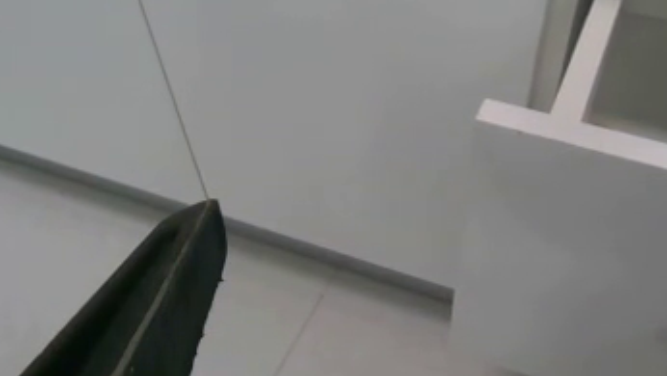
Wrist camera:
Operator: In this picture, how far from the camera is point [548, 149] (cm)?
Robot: 28 centimetres
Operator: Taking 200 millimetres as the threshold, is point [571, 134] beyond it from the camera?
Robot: yes
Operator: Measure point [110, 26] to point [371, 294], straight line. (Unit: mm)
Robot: 420 millimetres
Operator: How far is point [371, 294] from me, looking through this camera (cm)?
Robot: 81 centimetres
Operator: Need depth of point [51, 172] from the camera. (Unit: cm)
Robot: 101 centimetres
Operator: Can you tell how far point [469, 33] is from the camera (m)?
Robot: 0.49 metres
